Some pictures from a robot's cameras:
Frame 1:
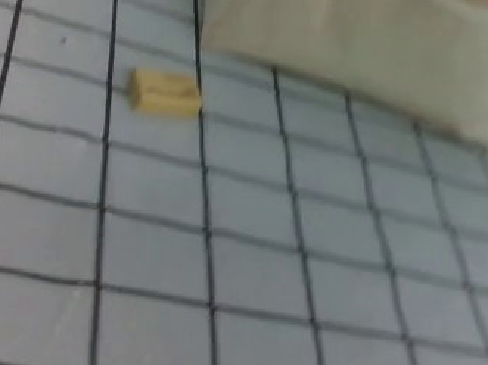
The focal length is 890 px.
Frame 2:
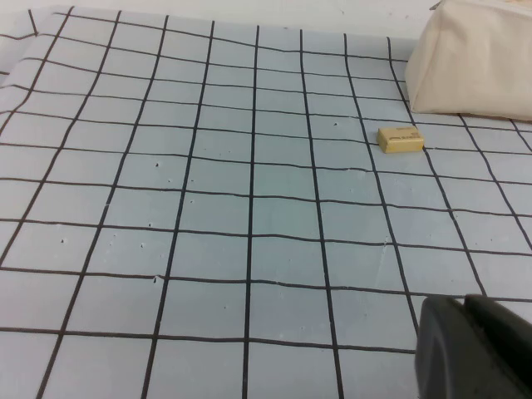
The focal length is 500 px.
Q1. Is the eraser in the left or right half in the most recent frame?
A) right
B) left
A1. A) right

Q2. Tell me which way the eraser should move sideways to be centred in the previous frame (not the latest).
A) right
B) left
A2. A) right

